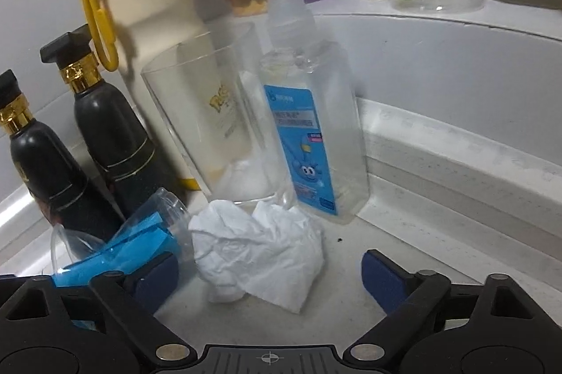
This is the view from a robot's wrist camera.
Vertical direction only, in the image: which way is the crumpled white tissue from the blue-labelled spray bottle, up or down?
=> Down.
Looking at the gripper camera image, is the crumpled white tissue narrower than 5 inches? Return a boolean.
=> True
